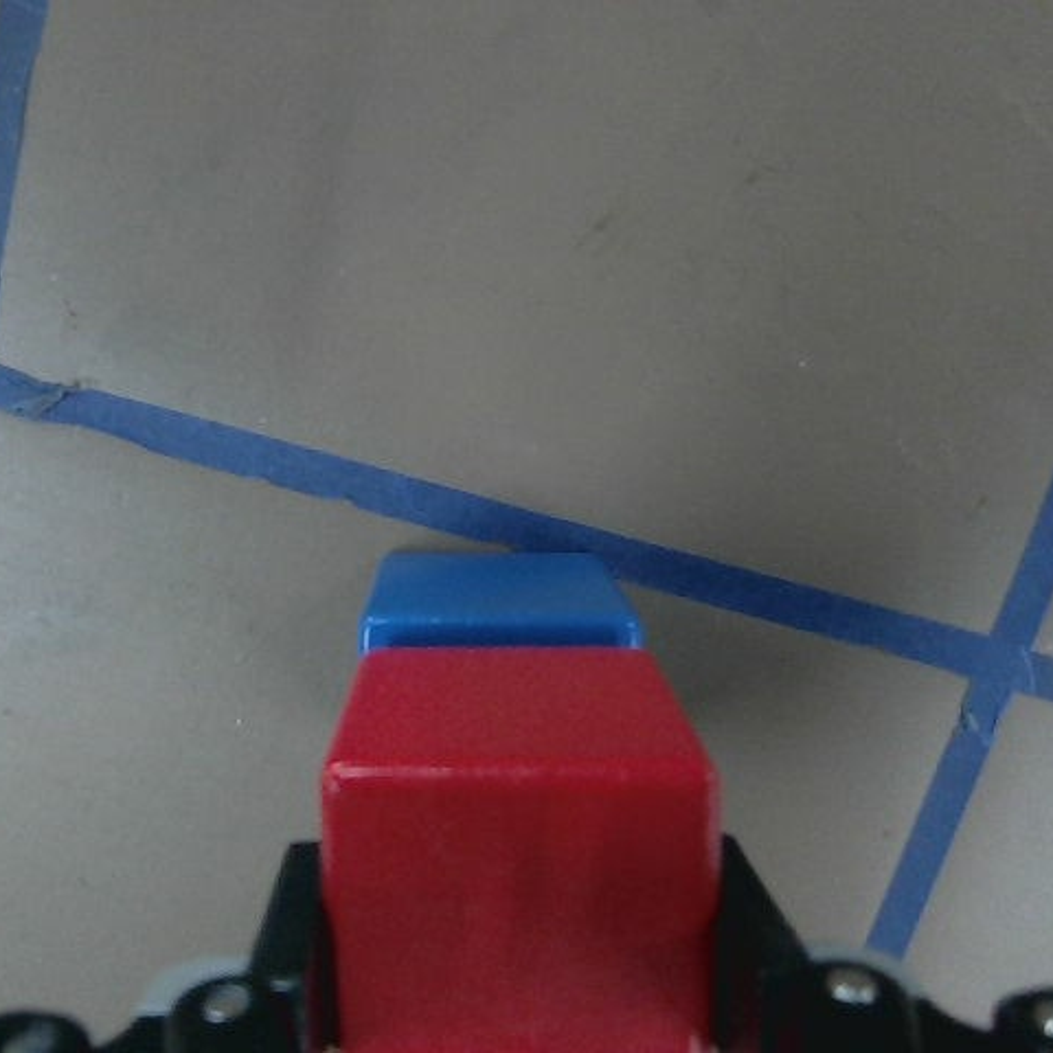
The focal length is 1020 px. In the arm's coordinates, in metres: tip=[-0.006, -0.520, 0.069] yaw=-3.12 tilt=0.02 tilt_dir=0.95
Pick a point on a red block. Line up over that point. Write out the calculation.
Red block: at (516, 858)
Spot straight below the gripper: (507, 893)
Offset right in the picture ≈ -0.001 m
Offset up in the picture ≈ 0.019 m
Picture right, in the arm's axes = (cos(yaw), sin(yaw)) = (cos(-3.12), sin(-3.12)) = (-1.000, -0.022)
Picture up, in the arm's axes = (-sin(yaw), cos(yaw)) = (0.022, -1.000)
Move = offset right × picture right + offset up × picture up = -0.001 × (-1.000, -0.022) + 0.019 × (0.022, -1.000) = (0.001, -0.019) m
New position = tip + move = (-0.006, -0.520) + (0.001, -0.019) = (-0.005, -0.539) m
Distance to move = √(0.001² + (-0.019)²) = 0.019 m
Lined up to begin with (within 0.02 m)? 0.019 < 0.02, so yes
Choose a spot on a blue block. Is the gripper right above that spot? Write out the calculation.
Blue block: at (496, 604)
Spot straight below the gripper: (507, 893)
Offset right in the picture ≈ 0.000 m
Offset up in the picture ≈ 0.040 m
Picture right, in the arm's axes = (cos(yaw), sin(yaw)) = (cos(-3.12), sin(-3.12)) = (-1.000, -0.022)
Picture up, in the arm's axes = (-sin(yaw), cos(yaw)) = (0.022, -1.000)
Move = offset right × picture right + offset up × picture up = 0.000 × (-1.000, -0.022) + 0.040 × (0.022, -1.000) = (0.001, -0.040) m
New position = tip + move = (-0.006, -0.520) + (0.001, -0.040) = (-0.005, -0.560) m
Distance to move = √(0.001² + (-0.040)²) = 0.040 m
Lined up (within 0.02 m)? 0.040 ≥ 0.02, so no
